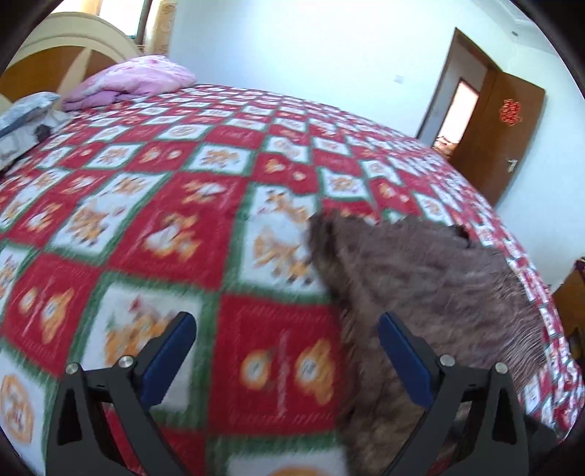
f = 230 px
- Estimate, in the real 3D scene, the distance from the spot at (97, 230) to the spot at (327, 186).
- ~28.8 cm
- Say the depth of the spot at (327, 186).
- ~30.6 cm
- Which one's further back, the spot at (189, 310) or the spot at (406, 315)?
- the spot at (406, 315)
- Tell me how far into the scene the spot at (317, 170) sits, measured from the camera.
- ~33.4 cm
- the depth at the spot at (97, 230)?
- ~14.9 cm
- Along the viewing direction, how far away is the spot at (412, 408)?
- ~10.7 cm
- Compute the depth of the spot at (197, 254) in camera coordinates.
- ~16.3 cm
